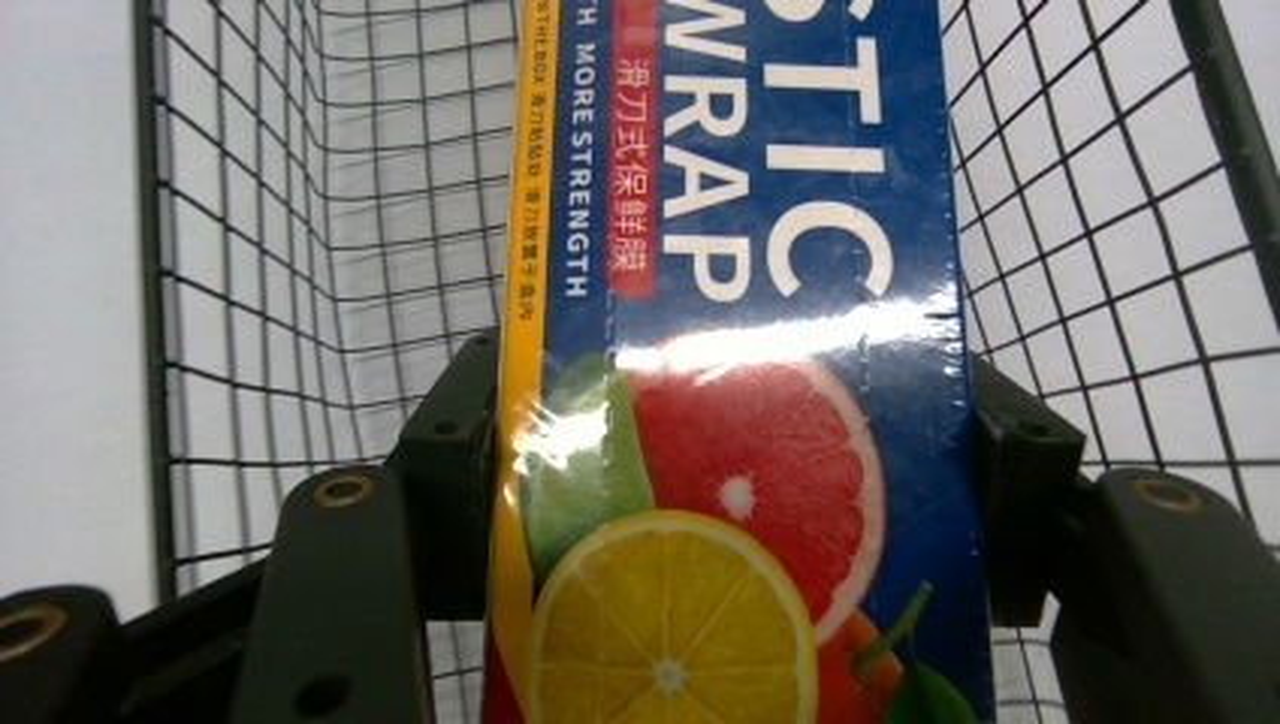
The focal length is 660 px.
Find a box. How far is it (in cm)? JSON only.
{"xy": [647, 619], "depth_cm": 7.3}
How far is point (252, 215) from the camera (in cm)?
18.0
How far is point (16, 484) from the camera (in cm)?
17.3
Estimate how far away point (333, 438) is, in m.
0.170
